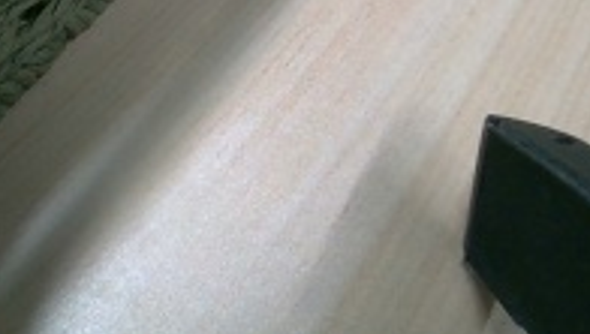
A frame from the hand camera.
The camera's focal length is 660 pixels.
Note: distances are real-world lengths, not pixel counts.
Q: What's the length of the vector from the spot at pixel column 588, row 121 to the spot at pixel column 136, row 302? A rough figure will do. Say it as you would aloud.
A: Three inches.
Q: Distance between the spot at pixel column 528, row 139 and the spot at pixel column 76, row 82 please
A rough figure will do. Say it as you would aloud.
A: Three inches.
Q: How far into the scene is the spot at pixel column 136, row 302, counting from the camera? A rough figure will do. Say it as you would aloud.
A: Four inches.
Q: How far from the camera would you say the spot at pixel column 528, row 139 is? A rough figure will do. Say it as you would aloud.
A: Four inches.
Q: Which of the spot at pixel column 179, row 332 and the spot at pixel column 588, row 121 is at the greater distance from the camera?
A: The spot at pixel column 588, row 121.
Q: I'm checking: the spot at pixel column 317, row 121 further than 9 inches from the camera? (yes/no)
A: No.
